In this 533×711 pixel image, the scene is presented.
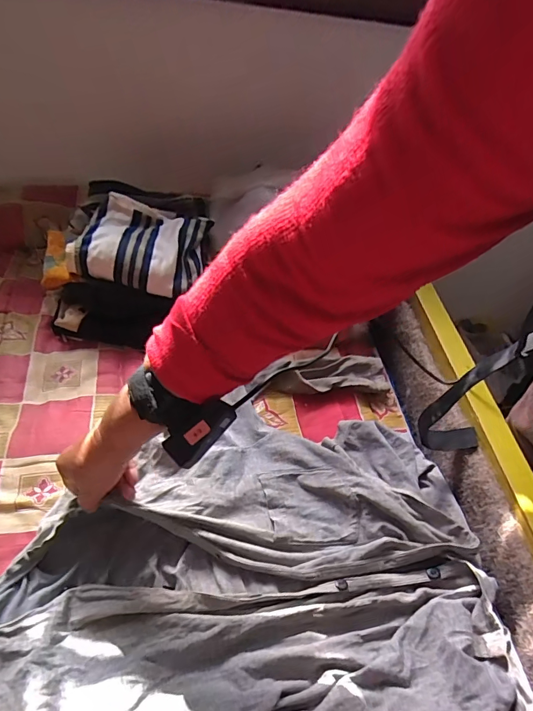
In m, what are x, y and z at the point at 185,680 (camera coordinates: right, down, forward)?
(-0.080, 0.318, 0.352)

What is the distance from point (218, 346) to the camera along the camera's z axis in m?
0.339

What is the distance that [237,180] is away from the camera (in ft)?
2.662

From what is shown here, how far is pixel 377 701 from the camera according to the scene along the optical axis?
13.42 inches

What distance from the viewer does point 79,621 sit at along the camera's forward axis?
38.1cm

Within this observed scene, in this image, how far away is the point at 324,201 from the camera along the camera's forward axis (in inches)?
10.37

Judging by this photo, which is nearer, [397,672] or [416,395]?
[397,672]

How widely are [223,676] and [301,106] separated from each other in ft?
3.199

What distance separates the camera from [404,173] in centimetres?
22.5

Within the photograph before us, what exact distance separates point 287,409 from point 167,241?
0.327 m

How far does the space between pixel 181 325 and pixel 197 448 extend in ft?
0.359

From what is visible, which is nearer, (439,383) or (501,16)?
(501,16)

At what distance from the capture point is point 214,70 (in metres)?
0.872

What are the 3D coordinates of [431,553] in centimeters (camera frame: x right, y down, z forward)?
(19.2, 23.3, 45.5)

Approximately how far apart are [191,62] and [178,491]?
2.433 ft

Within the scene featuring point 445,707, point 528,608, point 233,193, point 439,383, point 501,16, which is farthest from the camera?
point 233,193

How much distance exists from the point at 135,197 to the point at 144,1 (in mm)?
280

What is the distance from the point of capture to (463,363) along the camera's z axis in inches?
24.27

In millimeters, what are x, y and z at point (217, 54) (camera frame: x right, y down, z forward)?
(-85, -482, 846)

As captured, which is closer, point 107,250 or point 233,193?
point 107,250

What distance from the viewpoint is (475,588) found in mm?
424

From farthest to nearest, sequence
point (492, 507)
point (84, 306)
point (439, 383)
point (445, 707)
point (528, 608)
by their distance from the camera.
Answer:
point (84, 306) > point (439, 383) > point (492, 507) > point (528, 608) > point (445, 707)

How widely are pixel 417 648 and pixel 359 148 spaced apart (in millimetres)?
444
